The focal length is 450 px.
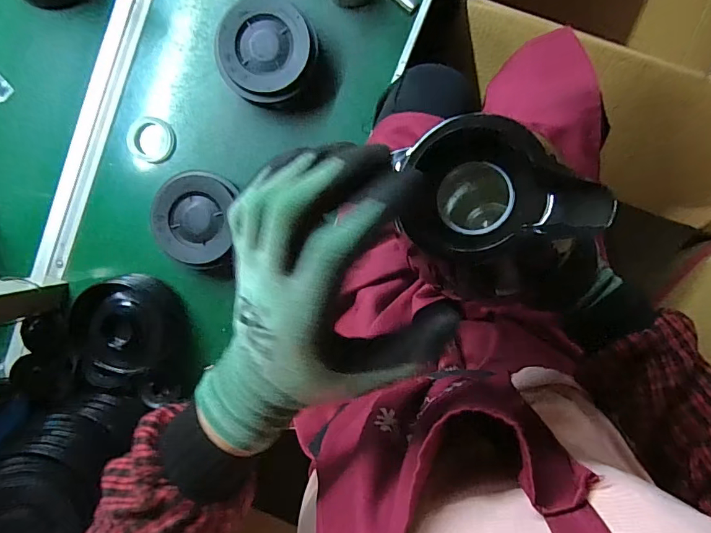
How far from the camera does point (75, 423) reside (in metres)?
0.53

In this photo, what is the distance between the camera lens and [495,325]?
0.46m

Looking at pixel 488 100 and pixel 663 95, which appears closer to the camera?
pixel 488 100

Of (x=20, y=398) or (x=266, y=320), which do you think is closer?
(x=266, y=320)

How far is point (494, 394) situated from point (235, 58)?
46.1cm

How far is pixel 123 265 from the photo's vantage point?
65.5cm

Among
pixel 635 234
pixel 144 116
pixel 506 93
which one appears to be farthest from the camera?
pixel 635 234

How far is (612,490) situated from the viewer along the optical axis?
0.23 m

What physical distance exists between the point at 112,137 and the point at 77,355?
0.944 feet

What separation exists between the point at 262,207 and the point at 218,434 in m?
0.14

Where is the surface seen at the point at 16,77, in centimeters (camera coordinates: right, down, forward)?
(-44.0, -24.4, 58.3)

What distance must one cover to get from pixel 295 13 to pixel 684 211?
63.7 cm

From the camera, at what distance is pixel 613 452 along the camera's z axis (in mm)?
368

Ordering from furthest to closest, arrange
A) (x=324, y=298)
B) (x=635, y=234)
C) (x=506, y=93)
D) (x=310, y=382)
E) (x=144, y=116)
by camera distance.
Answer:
(x=635, y=234) > (x=144, y=116) > (x=506, y=93) > (x=310, y=382) > (x=324, y=298)

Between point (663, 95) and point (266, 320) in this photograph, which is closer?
point (266, 320)

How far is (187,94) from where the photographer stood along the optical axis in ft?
1.88

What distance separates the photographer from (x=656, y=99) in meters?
0.61

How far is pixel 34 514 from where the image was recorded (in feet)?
1.35

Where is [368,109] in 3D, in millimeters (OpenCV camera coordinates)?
(16, -199, 578)

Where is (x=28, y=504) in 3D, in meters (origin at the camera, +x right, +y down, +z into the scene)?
(-0.310, 0.226, 0.407)

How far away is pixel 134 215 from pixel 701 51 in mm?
1045

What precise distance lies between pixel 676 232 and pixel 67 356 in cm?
96.4

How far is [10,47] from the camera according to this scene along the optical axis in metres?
0.58
